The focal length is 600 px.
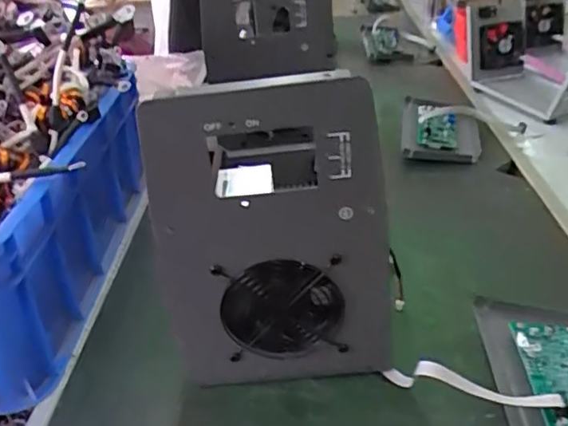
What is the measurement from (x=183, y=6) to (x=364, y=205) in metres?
1.660

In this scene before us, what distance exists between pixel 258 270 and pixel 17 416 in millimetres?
309

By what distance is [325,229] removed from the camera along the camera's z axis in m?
0.513

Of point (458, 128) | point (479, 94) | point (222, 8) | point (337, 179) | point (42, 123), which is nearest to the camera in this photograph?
point (337, 179)

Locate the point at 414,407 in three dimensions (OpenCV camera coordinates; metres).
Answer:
(0.122, 0.183, 0.569)

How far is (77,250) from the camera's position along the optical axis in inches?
31.00

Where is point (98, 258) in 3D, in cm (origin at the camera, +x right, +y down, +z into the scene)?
(-24.5, 6.1, 79.1)

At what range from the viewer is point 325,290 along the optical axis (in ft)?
1.826

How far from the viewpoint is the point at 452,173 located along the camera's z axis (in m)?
0.950

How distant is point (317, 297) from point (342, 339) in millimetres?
59

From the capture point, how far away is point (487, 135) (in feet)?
3.329

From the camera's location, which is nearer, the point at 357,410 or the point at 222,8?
the point at 357,410

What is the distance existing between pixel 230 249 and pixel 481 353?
0.276 meters

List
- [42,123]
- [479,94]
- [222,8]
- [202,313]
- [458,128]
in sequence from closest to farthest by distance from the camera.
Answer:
1. [202,313]
2. [42,123]
3. [222,8]
4. [458,128]
5. [479,94]

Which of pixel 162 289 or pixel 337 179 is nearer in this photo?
pixel 337 179

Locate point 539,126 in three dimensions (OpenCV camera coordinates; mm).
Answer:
(468, -159, 1114)

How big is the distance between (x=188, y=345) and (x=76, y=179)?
0.846ft

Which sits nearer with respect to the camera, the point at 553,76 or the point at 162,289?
the point at 162,289

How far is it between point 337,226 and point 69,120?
0.393 meters

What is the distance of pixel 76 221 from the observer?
75.7cm

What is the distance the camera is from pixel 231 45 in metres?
0.919

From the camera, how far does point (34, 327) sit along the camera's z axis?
1.969 feet

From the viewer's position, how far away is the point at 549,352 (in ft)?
1.870
